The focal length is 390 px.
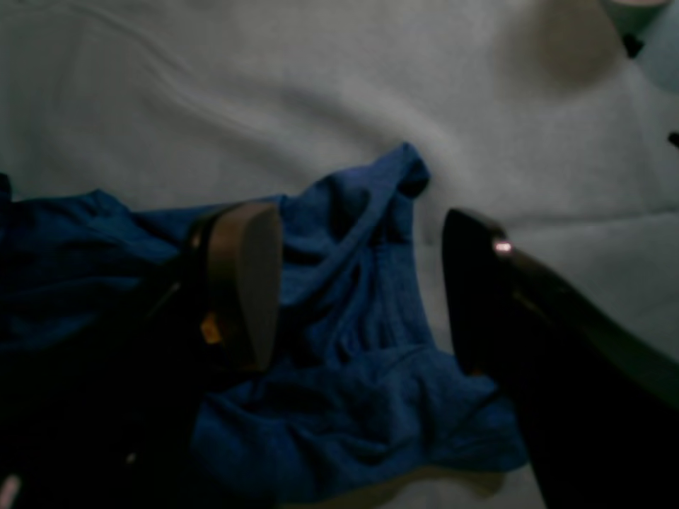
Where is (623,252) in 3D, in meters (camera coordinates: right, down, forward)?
(0.161, -0.001, 0.211)

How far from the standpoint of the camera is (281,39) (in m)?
0.28

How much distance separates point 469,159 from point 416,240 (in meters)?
0.06

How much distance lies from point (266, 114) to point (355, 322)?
6.07 inches

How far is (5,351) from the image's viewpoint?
0.23m

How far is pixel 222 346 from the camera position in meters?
0.09

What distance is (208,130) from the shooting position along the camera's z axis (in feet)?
0.88

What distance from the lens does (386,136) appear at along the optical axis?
0.821ft

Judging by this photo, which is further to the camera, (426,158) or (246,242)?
(426,158)

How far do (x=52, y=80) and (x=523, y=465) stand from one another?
15.53 inches

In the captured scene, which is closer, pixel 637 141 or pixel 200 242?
pixel 200 242

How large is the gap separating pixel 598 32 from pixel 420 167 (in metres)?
0.16

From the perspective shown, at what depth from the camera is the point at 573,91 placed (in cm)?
24.0

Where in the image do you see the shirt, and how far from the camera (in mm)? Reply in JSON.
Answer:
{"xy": [344, 367], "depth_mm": 188}

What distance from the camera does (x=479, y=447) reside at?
17.5 cm

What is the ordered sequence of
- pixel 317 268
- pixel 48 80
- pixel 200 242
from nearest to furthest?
pixel 200 242 < pixel 317 268 < pixel 48 80

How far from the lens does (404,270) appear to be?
0.725 feet

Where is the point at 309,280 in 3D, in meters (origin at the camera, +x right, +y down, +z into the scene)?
(-0.016, 0.014, 0.207)
